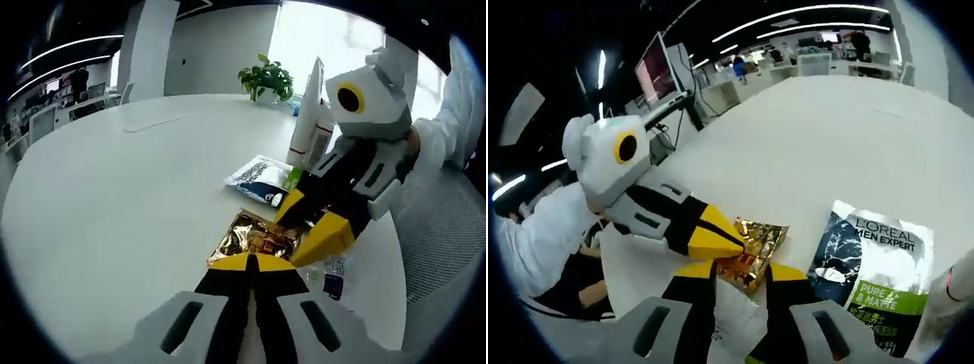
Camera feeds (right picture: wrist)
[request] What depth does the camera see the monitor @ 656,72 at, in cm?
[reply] Depth: 39.1 cm.
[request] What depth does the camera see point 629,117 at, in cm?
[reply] Depth: 10.4 cm.
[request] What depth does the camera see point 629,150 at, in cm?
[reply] Depth: 11.1 cm.
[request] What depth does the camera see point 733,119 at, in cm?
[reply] Depth: 43.7 cm.
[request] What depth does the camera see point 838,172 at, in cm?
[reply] Depth: 16.3 cm.
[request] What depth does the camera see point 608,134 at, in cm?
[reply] Depth: 8.6 cm.
